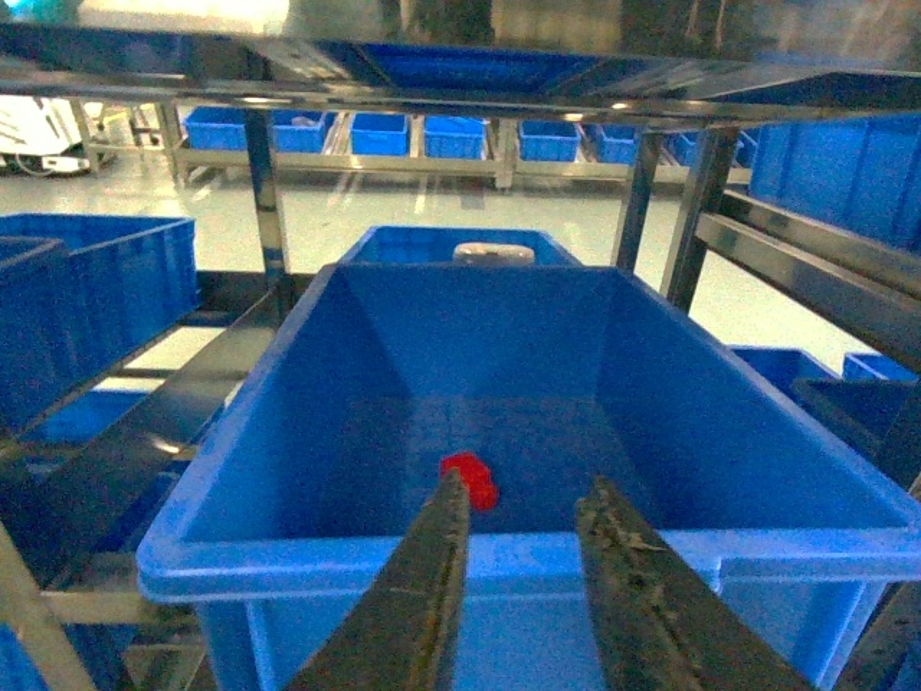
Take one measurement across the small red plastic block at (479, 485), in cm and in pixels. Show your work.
Physical size ≈ 6.0 cm
Opposite edges: (451, 457), (495, 502)
Apparent size = √((495 - 451)² + (502 - 457)²) = 63 px
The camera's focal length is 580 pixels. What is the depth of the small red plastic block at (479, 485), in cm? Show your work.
Distance = focal length · physical size / apparent size = 580 · 6.0 / 63 = 55.2 cm
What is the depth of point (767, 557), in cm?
23.6
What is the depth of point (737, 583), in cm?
25.2
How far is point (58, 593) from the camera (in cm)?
43.0
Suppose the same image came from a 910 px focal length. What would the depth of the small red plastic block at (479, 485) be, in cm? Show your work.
Distance = focal length · physical size / apparent size = 910 · 6.0 / 63 = 86.7 cm
